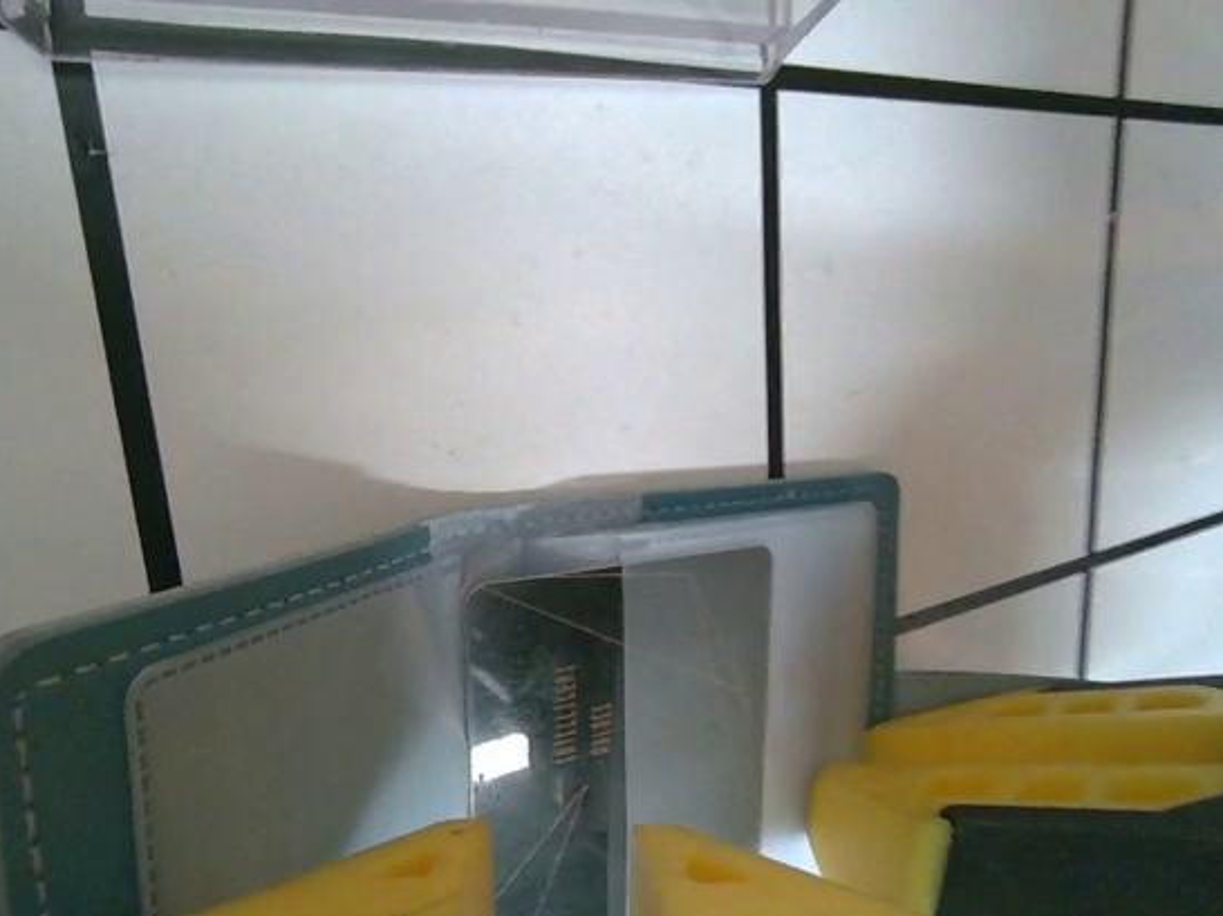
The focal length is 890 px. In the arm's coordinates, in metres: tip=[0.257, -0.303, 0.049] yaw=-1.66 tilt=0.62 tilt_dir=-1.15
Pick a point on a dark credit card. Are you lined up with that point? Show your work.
Dark credit card: at (554, 695)
Spot straight below the gripper: (444, 766)
Gap right in the image ≈ 0.017 m
Gap up in the image ≈ 0.007 m
Image right, in the arm's axes = (cos(yaw), sin(yaw)) = (cos(-1.66), sin(-1.66)) = (-0.089, -0.996)
Image up, in the arm's axes = (-sin(yaw), cos(yaw)) = (0.996, -0.089)
Move = gap right × image right + gap up × image up = 0.017 × (-0.089, -0.996) + 0.007 × (0.996, -0.089) = (0.005, -0.018) m
New position = tip + move = (0.257, -0.303) + (0.005, -0.018) = (0.262, -0.321) m
Length of the move = √(0.005² + (-0.018)²) = 0.019 m
Lined up (within 0.02 m)? 0.019 < 0.02, so yes
